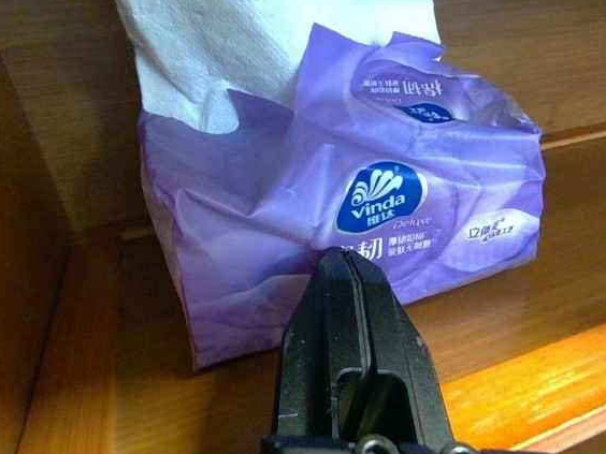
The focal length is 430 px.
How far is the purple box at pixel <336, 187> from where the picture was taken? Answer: Approximately 108 millimeters
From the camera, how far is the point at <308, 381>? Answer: Approximately 70 millimeters
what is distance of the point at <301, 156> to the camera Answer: Approximately 110 millimeters
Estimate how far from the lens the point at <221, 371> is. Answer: Approximately 119 millimeters
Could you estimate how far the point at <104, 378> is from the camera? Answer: Approximately 119 millimeters
